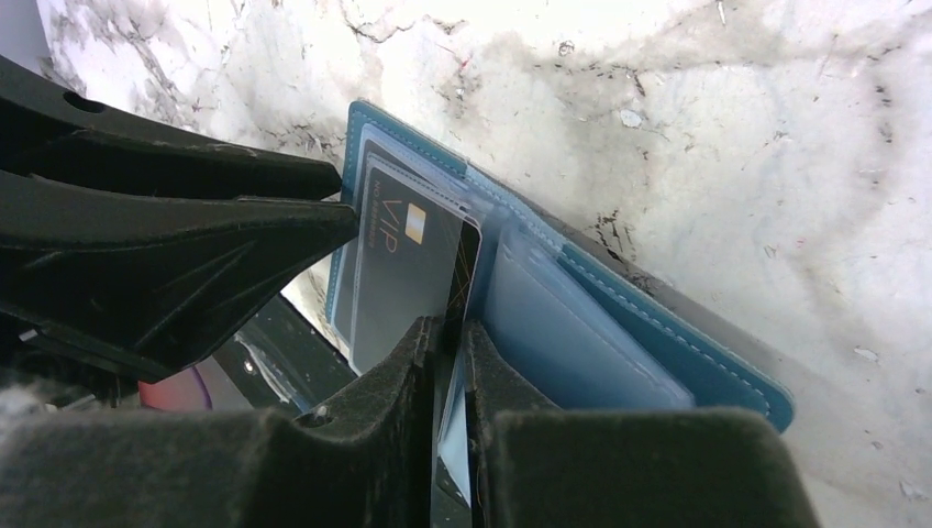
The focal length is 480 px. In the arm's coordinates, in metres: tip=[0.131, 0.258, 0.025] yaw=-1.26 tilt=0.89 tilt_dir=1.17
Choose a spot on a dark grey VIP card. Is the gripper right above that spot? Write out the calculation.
Dark grey VIP card: pixel (419, 242)
Where the gripper would land: (452, 327)
Offset right in the image: about -0.013 m
Offset up in the image: about 0.025 m
Image right, in the arm's axes = (cos(yaw), sin(yaw)) = (cos(-1.26), sin(-1.26)) = (0.306, -0.952)
Image up, in the arm's axes = (-sin(yaw), cos(yaw)) = (0.952, 0.306)
Move = offset right * image right + offset up * image up = -0.013 * (0.306, -0.952) + 0.025 * (0.952, 0.306) = (0.020, 0.020) m
Target = tip + move = (0.131, 0.258) + (0.020, 0.020) = (0.151, 0.278) m
Distance to move = sqrt(0.020^2 + 0.020^2) = 0.028 m
Lined up (within 0.02 m)? 0.028 >= 0.02, so no
